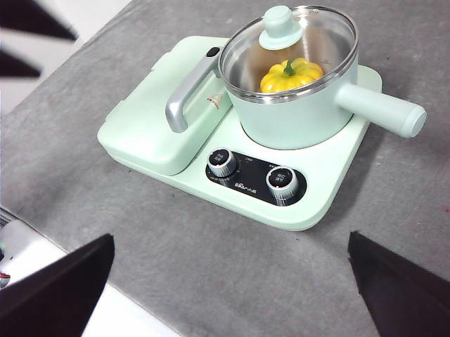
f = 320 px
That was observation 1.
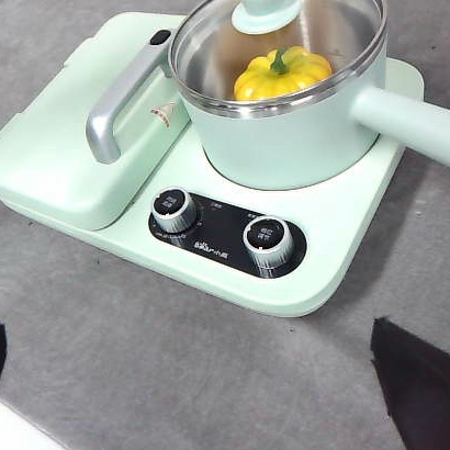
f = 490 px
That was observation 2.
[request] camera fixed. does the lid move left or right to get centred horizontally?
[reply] Left.
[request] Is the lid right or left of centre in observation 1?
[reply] Right.
